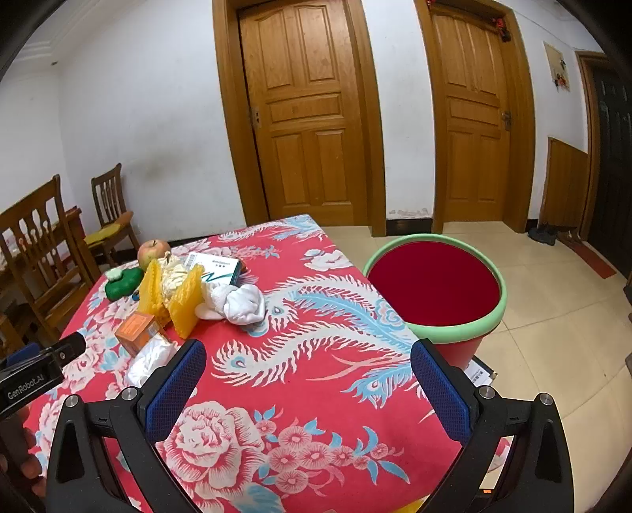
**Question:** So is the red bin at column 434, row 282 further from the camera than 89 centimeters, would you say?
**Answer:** Nope

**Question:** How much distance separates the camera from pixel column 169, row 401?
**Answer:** 6.8 centimeters

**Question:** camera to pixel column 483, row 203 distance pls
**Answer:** 163.3 centimeters

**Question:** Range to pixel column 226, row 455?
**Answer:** 14.0 centimeters

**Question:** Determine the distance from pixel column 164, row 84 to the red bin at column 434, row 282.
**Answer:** 197.5 centimeters

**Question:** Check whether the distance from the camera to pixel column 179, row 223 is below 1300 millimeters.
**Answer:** Nope

